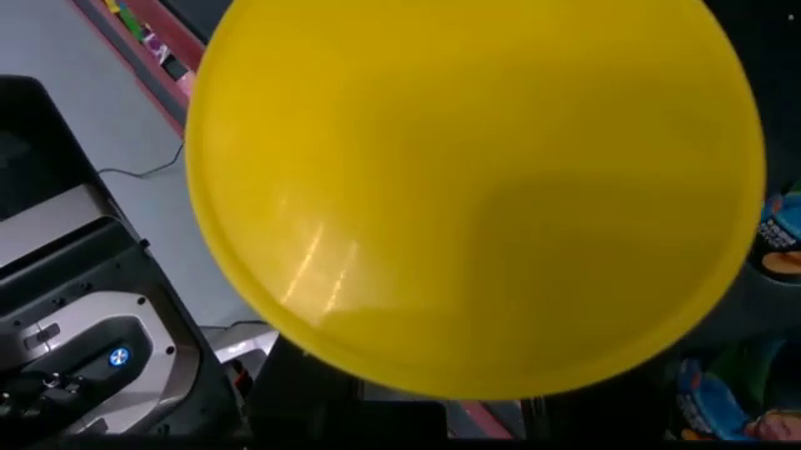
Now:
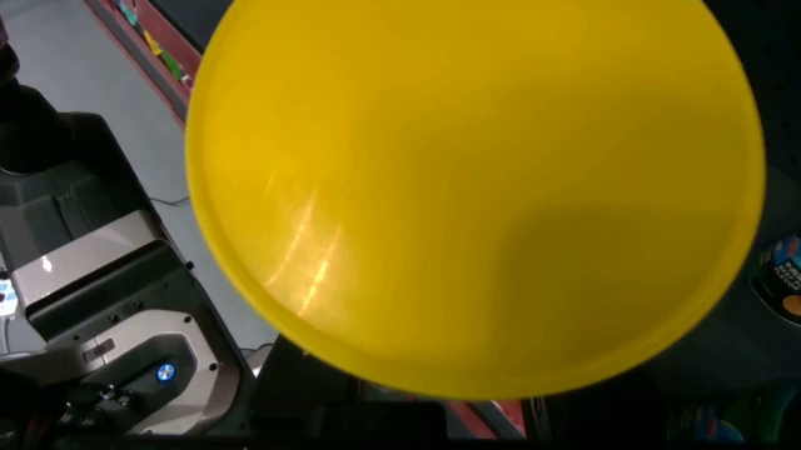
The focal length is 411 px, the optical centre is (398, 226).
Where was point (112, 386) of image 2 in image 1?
[56, 374]
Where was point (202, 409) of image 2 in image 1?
[158, 395]
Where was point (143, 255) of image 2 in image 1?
[90, 233]
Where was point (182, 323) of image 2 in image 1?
[135, 304]
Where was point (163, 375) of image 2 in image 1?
[116, 360]
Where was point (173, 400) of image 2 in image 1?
[126, 387]
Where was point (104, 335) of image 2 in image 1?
[48, 320]
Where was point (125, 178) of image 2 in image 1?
[67, 149]
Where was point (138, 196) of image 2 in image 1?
[83, 169]
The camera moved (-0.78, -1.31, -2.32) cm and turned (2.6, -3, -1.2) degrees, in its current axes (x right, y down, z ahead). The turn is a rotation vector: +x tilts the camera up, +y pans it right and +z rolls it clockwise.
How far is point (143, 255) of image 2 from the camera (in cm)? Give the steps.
Match in image 1: (90, 233)
Lens distortion: small
Without the rotation = (90, 233) rotated by (-2.6, 3, 1.2) degrees = (122, 245)
Disparity in x = 122 - 143 = -21 px
Pixels from centre = 122 - 398 = -276 px
Depth = (focal length * move right - pixels from centre * move ahead) / disparity = (411 * (-0.78) - (-276) * (-2.32)) / (-21) = (-320.58 - 640.32) / (-21) = -960.9 / (-21) = 45.8 cm
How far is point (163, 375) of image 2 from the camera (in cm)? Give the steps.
Match in image 1: (116, 360)
Lens distortion: small
Without the rotation = (116, 360) rotated by (-2.6, 3, 1.2) degrees = (140, 370)
Disparity in x = 140 - 163 = -23 px
Pixels from centre = 140 - 398 = -258 px
Depth = (focal length * move right - pixels from centre * move ahead) / disparity = (411 * (-0.78) - (-258) * (-2.32)) / (-23) = (-320.58 - 598.56) / (-23) = -919.14 / (-23) = 40.0 cm
